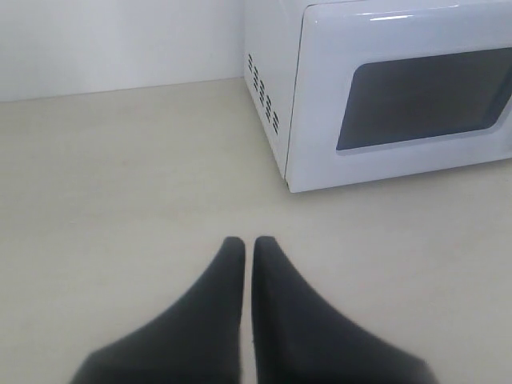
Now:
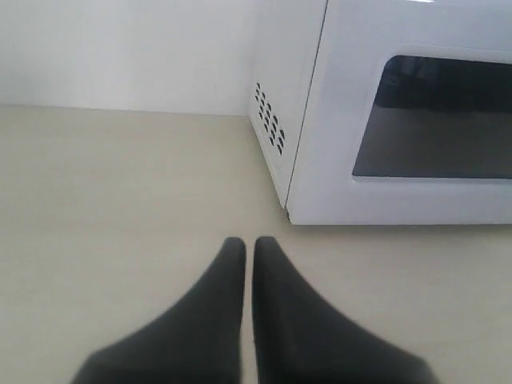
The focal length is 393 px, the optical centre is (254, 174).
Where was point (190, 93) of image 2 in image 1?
[187, 65]
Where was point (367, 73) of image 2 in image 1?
[340, 79]
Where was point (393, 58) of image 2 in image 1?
[360, 66]
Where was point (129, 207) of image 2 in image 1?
[160, 192]
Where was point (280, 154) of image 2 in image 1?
[276, 133]
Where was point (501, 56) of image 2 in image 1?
[452, 49]
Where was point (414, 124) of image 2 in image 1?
[384, 108]
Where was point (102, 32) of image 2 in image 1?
[98, 26]
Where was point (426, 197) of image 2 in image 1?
[399, 157]
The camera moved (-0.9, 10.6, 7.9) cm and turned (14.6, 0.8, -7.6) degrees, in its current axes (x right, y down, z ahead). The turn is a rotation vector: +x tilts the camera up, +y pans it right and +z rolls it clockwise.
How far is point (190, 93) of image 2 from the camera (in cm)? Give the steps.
In image 1: (187, 65)
Lens distortion: small
Without the rotation = (187, 65) rotated by (-14.6, -0.8, 7.6) degrees = (192, 160)
Disparity in y = 160 − 93 = 67 px
Pixels from centre = 160 − 174 = -14 px
Depth = (focal length × move down − pixels from centre × move ahead) / disparity = (393 × 10.6 − (-14) × 7.9) / 67 = (4165.8 − (-110.6)) / 67 = 4276.4 / 67 = 63.8 cm
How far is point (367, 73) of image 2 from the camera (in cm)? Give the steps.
In image 1: (340, 79)
Lens distortion: small
Without the rotation = (340, 79) rotated by (-14.6, -0.8, 7.6) degrees = (337, 192)
Disparity in y = 192 − 73 = 119 px
Pixels from centre = 192 − 174 = 18 px
Depth = (focal length × move down − pixels from centre × move ahead) / disparity = (393 × 10.6 − 18 × 7.9) / 119 = (4165.8 − 142.2) / 119 = 4023.6 / 119 = 33.8 cm
